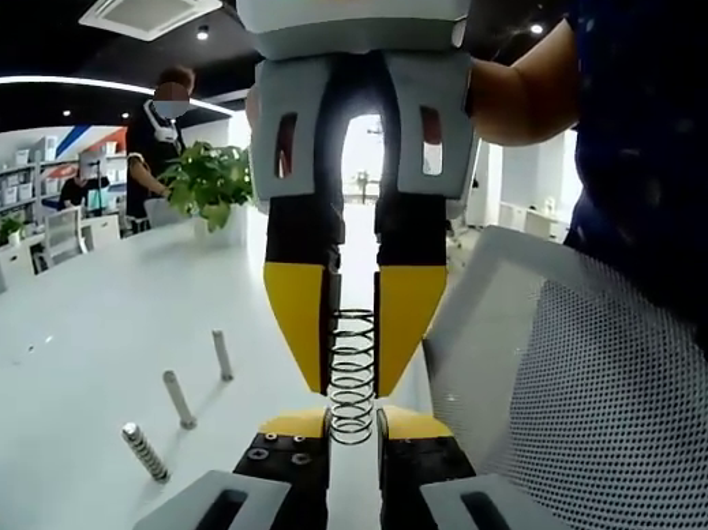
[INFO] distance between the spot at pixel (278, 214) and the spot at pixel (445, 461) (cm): 9
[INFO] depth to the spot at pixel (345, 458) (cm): 18
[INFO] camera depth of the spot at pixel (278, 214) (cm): 9
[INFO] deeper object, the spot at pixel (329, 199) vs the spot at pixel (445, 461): spot at pixel (329, 199)
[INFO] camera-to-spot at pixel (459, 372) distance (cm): 26
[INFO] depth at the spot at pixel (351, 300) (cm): 46
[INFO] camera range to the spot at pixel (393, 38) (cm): 8
